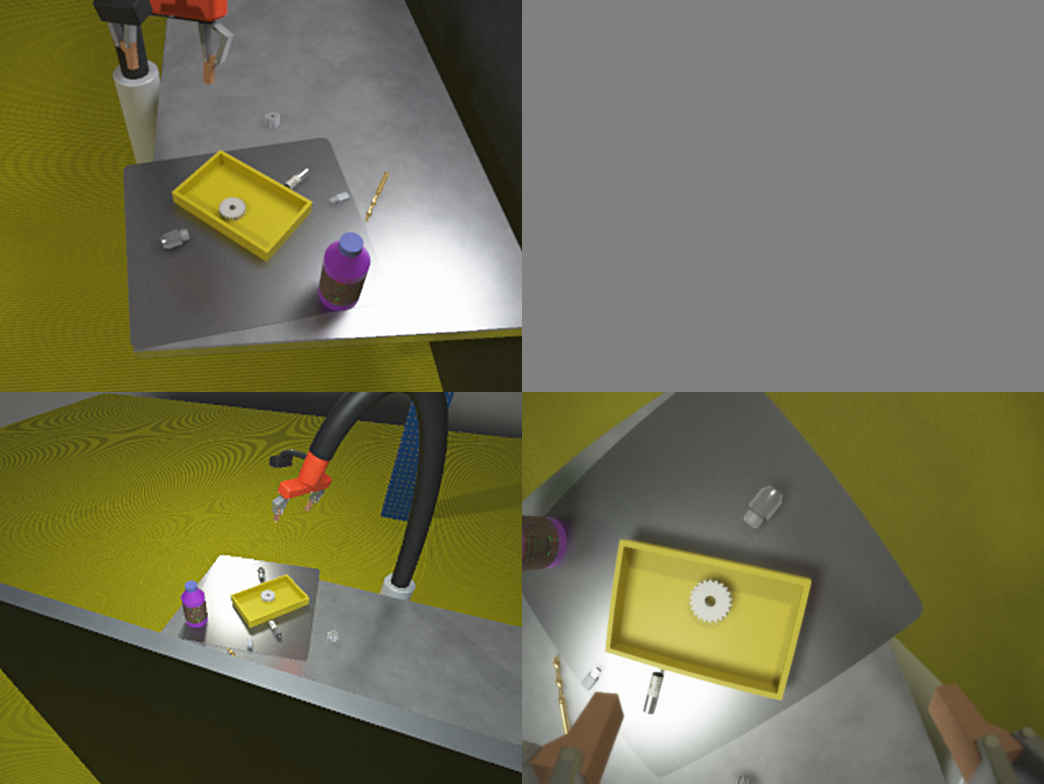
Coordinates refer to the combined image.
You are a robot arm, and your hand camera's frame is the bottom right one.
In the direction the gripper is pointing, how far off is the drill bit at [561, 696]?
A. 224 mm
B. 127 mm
A
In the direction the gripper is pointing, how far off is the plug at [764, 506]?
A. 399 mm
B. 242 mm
B
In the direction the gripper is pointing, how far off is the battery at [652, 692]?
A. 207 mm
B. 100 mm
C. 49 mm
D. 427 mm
A
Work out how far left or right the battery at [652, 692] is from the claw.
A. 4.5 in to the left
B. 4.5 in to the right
A
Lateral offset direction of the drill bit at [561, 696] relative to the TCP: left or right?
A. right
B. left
B
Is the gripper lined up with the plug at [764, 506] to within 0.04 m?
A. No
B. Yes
B
